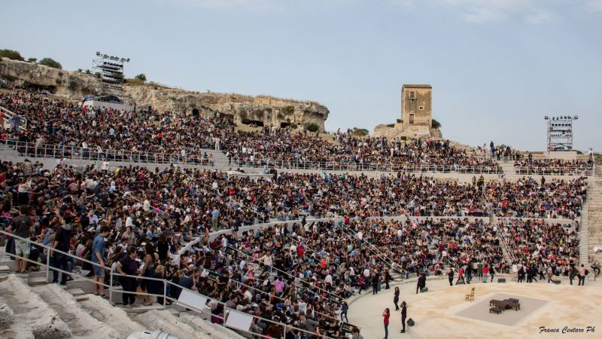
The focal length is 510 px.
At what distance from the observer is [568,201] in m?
35.5

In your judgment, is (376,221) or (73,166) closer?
(73,166)

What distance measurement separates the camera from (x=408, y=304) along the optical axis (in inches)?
855

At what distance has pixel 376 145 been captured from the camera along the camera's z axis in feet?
157

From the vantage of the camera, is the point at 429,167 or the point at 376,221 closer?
the point at 376,221

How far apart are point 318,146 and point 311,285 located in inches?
1029

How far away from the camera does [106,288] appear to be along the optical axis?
1064cm

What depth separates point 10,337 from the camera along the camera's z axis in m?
6.73

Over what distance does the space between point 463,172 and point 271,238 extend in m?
25.5

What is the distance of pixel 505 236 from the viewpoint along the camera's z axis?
32469mm

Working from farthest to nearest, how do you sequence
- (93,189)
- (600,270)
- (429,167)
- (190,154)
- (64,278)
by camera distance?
(429,167) > (190,154) > (600,270) > (93,189) > (64,278)

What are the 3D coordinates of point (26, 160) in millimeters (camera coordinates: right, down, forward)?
(-10665, -366, 19703)

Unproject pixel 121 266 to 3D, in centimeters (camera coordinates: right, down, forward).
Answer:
(-369, 199, 1041)

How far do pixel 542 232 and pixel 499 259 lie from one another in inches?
169

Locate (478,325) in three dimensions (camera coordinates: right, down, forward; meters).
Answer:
(6.52, 5.75, 18.66)

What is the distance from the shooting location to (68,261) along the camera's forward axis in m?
10.3

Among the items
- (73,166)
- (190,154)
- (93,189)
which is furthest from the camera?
(190,154)

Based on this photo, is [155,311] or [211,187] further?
[211,187]

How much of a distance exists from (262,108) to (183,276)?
51370 mm

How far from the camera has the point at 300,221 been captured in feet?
95.8

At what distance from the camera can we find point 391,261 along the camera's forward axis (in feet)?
92.9

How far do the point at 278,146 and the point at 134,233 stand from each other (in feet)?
91.9

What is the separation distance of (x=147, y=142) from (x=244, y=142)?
397 inches
